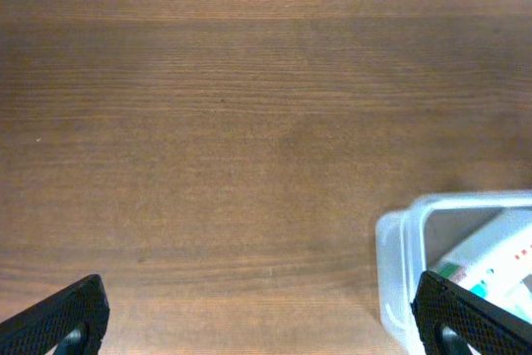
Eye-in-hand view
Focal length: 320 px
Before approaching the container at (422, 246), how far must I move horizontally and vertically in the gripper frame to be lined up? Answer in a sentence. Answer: The alignment correction needed for the container at (422, 246) in gripper coordinates is 0.106 meters right and 0.062 meters down.
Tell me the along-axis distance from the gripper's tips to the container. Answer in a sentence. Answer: Measured along the approach axis, the fingertips are short of the container by 0.100 meters.
